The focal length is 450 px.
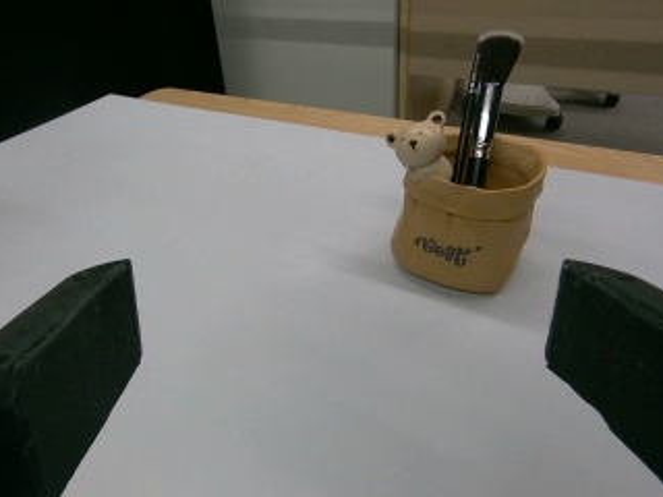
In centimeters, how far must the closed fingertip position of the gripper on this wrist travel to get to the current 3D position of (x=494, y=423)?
15.1

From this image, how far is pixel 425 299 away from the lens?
28.7 cm

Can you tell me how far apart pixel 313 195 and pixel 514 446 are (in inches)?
9.83

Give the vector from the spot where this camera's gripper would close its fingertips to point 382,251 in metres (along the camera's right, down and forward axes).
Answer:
(0.035, -0.004, 0.214)

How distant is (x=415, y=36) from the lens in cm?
142.5

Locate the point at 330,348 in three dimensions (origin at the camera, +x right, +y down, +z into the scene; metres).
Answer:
(-0.001, 0.058, 0.259)

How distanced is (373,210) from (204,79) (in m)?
1.453

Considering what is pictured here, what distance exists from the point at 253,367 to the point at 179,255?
129 millimetres

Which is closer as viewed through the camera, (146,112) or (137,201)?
(137,201)

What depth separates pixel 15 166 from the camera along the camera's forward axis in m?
0.485

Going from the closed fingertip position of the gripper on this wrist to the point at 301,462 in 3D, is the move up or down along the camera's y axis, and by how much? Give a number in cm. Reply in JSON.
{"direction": "down", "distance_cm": 9.3}

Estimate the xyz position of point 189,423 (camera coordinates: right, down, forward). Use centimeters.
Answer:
(-7.3, 9.0, 22.6)

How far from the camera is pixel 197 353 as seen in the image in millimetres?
262

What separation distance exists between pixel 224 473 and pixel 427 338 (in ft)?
0.426

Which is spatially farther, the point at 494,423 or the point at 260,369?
the point at 260,369

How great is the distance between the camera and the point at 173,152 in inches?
19.07

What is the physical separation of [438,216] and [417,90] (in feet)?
4.901

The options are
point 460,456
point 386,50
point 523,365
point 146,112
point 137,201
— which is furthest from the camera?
point 386,50

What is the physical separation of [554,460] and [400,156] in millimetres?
164

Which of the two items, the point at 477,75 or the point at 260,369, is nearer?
the point at 260,369

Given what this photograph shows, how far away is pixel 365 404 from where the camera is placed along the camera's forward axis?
23.0cm

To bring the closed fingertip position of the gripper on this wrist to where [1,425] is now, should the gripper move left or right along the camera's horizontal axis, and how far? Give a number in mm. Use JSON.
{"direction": "left", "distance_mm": 44}

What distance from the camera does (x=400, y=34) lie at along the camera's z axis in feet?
4.723

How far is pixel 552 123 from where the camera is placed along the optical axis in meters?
1.807

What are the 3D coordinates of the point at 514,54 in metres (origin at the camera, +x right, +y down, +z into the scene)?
(0.108, -0.115, 0.274)

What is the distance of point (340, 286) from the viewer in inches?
11.83

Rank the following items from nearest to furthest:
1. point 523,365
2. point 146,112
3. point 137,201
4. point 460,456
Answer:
point 460,456
point 523,365
point 137,201
point 146,112
